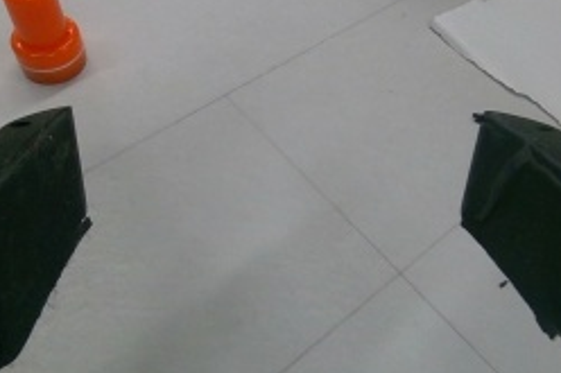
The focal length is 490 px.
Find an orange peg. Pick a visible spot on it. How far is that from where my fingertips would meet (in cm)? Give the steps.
Where the fingertips would meet: at (263, 162), depth ≈ 10.8 cm
Orange peg: at (46, 37), depth ≈ 17.9 cm
Forward = object depth - fingertip depth = 17.9 - 10.8 = 7.1 cm
Right of the fingertips ≈ -7.6 cm
Down from the fingertips ≈ -4.9 cm
Distance = sqrt(forward^2 + right^2 + down^2) = sqrt(7.1^2 + (-7.6)^2 + (-4.9)^2) = 11.5 cm
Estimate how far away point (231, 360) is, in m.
0.136
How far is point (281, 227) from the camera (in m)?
0.160
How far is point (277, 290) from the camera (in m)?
0.148
